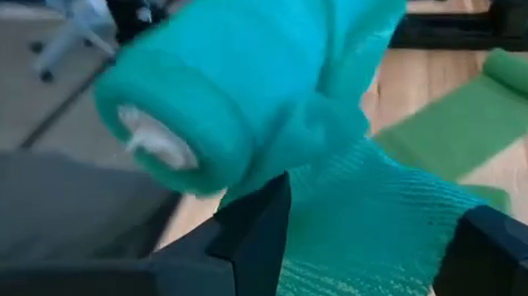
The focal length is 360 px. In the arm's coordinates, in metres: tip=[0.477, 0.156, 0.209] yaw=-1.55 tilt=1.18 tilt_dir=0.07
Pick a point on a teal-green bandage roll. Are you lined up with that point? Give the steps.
Teal-green bandage roll: pixel (256, 46)
Spot straight below the gripper: below the image
Offset right in the image: about -0.021 m
Offset up in the image: about 0.012 m
Image right, in the arm's axes = (cos(yaw), sin(yaw)) = (cos(-1.55), sin(-1.55)) = (0.021, -1.000)
Image up, in the arm's axes = (-sin(yaw), cos(yaw)) = (1.000, 0.021)
Move = offset right * image right + offset up * image up = -0.021 * (0.021, -1.000) + 0.012 * (1.000, 0.021) = (0.012, 0.021) m
New position = tip + move = (0.477, 0.156) + (0.012, 0.021) = (0.489, 0.177) m
Distance to move = sqrt(0.012^2 + 0.021^2) = 0.024 m
Lined up (within 0.02 m)? 0.024 >= 0.02, so no
